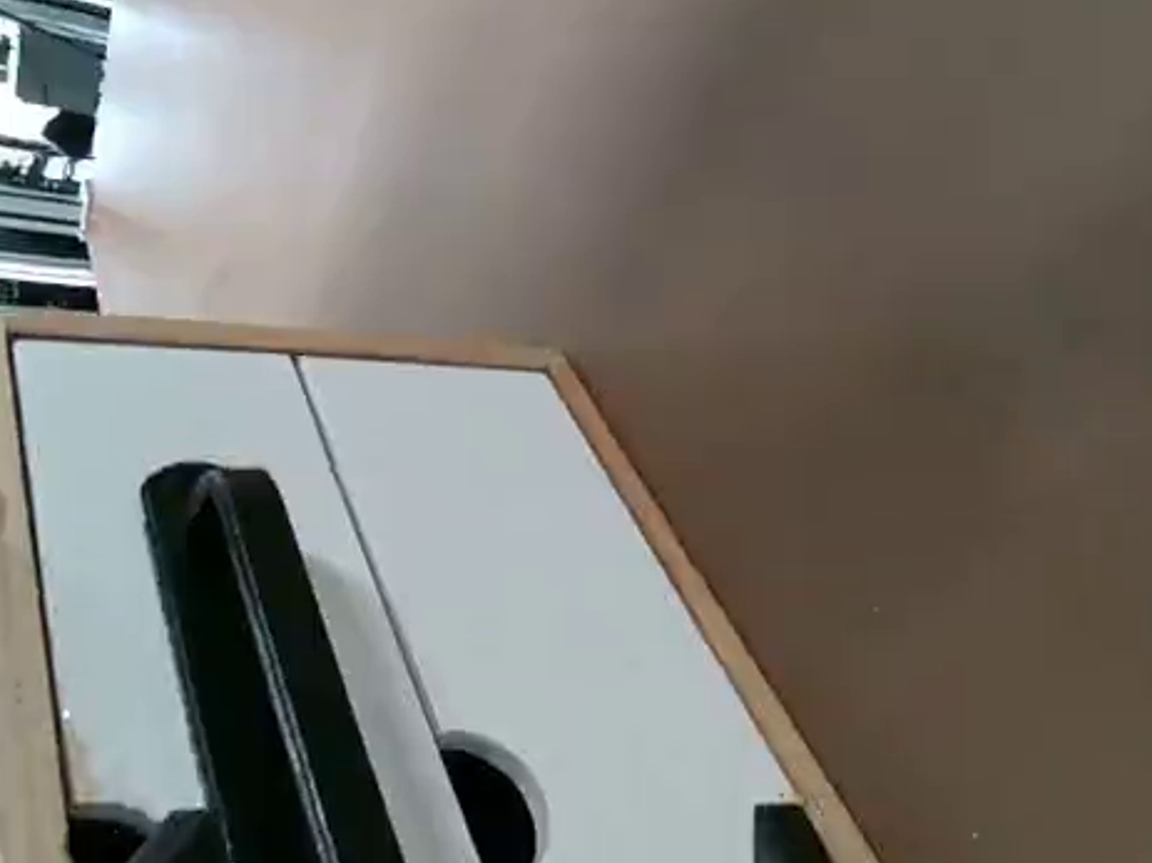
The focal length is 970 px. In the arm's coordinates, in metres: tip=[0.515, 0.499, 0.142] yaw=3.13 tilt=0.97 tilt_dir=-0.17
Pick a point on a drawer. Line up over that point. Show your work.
Drawer: pixel (496, 700)
Going straight down, the gripper lands at: (993, 699)
Offset right in the image ≈ -0.080 m
Offset up in the image ≈ -0.001 m
Image right, in the arm's axes = (cos(yaw), sin(yaw)) = (cos(3.13), sin(3.13)) = (-1.000, 0.012)
Image up, in the arm's axes = (-sin(yaw), cos(yaw)) = (-0.012, -1.000)
Move = offset right · image right + offset up · image up = -0.080 · (-1.000, 0.012) + (-0.001) · (-0.012, -1.000) = (0.080, 0.000) m
New position = tip + move = (0.515, 0.499) + (0.080, 0.000) = (0.595, 0.499) m
Distance to move = √(0.080² + 0.000²) = 0.080 m
Lined up already (within 0.02 m)? 0.080 ≥ 0.02, so no
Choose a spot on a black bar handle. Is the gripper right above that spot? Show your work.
Black bar handle: pixel (269, 700)
Going straight down, the gripper lands at: (993, 699)
Offset right in the image ≈ -0.061 m
Offset up in the image ≈ 0.010 m
Image right, in the arm's axes = (cos(yaw), sin(yaw)) = (cos(3.13), sin(3.13)) = (-1.000, 0.012)
Image up, in the arm's axes = (-sin(yaw), cos(yaw)) = (-0.012, -1.000)
Move = offset right · image right + offset up · image up = -0.061 · (-1.000, 0.012) + 0.010 · (-0.012, -1.000) = (0.061, -0.011) m
New position = tip + move = (0.515, 0.499) + (0.061, -0.011) = (0.576, 0.488) m
Distance to move = √(0.061² + (-0.011)²) = 0.062 m
Lined up (within 0.02 m)? 0.062 ≥ 0.02, so no
